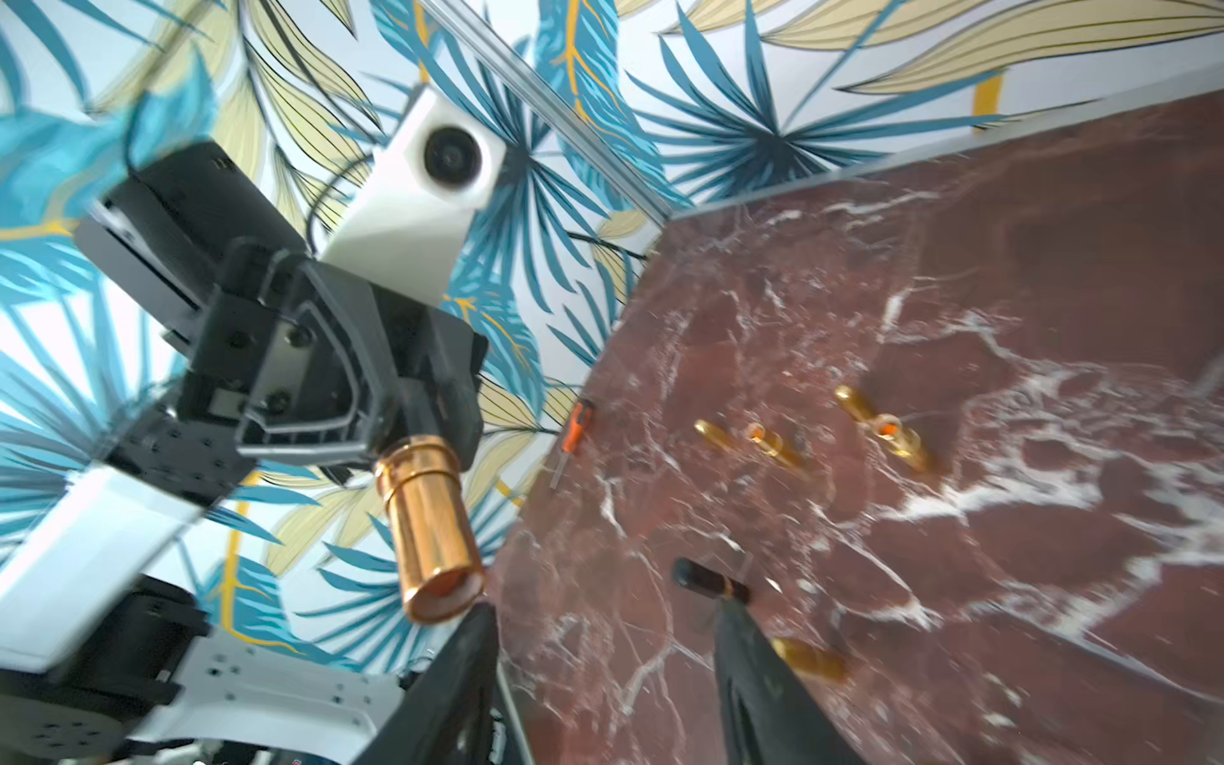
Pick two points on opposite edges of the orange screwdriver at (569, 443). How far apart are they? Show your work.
Physical size ≈ 14.9 cm
Opposite edges: (551, 489), (587, 399)
Apparent size = sqrt((587 - 551)^2 + (489 - 399)^2) = 97 px
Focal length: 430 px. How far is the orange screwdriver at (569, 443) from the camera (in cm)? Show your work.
Distance from the camera = focal length * physical size / apparent size = 430 * 14.9 / 97 = 66.1 cm
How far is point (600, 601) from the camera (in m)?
0.503
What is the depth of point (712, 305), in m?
0.588
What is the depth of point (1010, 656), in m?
0.239
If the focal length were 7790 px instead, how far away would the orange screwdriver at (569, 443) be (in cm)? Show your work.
Distance from the camera = focal length * physical size / apparent size = 7790 * 14.9 / 97 = 1196.6 cm
